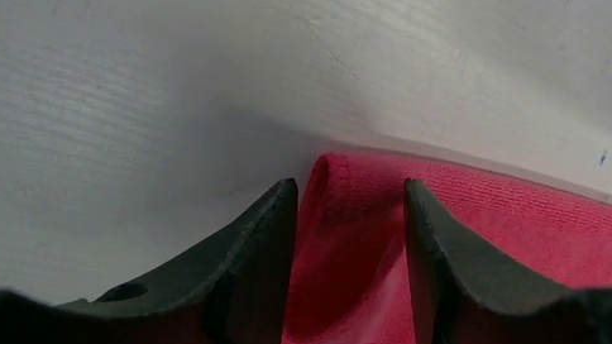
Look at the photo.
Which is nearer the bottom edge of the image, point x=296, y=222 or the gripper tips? Point x=296, y=222 is closer to the bottom edge than the gripper tips.
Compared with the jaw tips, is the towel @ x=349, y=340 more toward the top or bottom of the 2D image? The towel @ x=349, y=340 is nearer the bottom of the 2D image than the jaw tips.
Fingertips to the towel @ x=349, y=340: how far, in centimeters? It's 5.1 cm.
